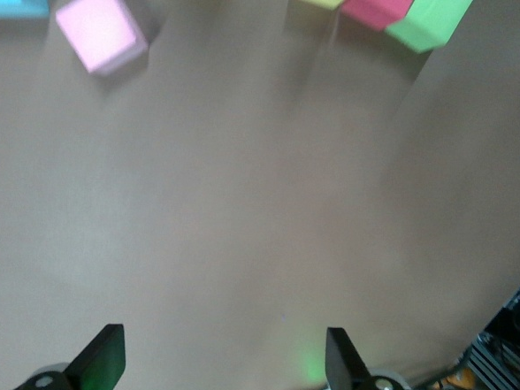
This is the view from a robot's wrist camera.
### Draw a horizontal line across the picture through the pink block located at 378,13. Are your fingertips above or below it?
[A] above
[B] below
[B] below

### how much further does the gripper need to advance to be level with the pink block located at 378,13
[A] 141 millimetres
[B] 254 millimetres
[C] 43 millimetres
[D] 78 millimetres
[B] 254 millimetres

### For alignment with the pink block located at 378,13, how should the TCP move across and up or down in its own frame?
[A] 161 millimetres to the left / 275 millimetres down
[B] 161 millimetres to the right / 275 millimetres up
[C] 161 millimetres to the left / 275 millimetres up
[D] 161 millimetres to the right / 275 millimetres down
[B] 161 millimetres to the right / 275 millimetres up

